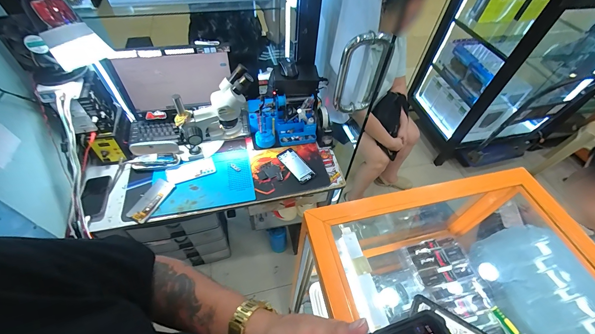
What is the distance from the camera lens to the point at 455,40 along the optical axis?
1734mm

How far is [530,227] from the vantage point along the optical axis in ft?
2.205

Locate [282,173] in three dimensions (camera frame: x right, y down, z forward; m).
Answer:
(-0.055, 0.025, 0.970)

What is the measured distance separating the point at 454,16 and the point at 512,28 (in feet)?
1.351

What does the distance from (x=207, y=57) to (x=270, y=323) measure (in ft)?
2.614

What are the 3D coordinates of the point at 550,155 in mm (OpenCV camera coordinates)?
(1703, -75, 1807)

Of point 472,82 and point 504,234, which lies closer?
point 504,234

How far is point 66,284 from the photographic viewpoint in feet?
0.685

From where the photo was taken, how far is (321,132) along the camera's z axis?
104.8 cm

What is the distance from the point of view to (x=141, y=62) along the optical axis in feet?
2.636

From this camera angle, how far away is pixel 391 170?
156.1cm

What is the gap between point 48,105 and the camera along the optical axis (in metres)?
0.719

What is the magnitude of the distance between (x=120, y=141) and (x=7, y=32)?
1.195 ft

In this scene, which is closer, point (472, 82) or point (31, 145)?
point (31, 145)

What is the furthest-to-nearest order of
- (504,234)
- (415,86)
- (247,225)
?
(415,86) > (247,225) > (504,234)

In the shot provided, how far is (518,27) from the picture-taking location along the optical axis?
66.81 inches

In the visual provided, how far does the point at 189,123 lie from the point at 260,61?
106.7 cm

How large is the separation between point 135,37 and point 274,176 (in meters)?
1.020

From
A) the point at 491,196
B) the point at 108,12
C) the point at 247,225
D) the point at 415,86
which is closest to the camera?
the point at 491,196

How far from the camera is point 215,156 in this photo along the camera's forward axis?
993mm

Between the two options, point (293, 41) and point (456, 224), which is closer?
point (456, 224)

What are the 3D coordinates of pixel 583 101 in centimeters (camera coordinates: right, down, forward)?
(174.3, -40.3, 163.6)

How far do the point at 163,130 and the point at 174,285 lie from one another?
2.551 feet
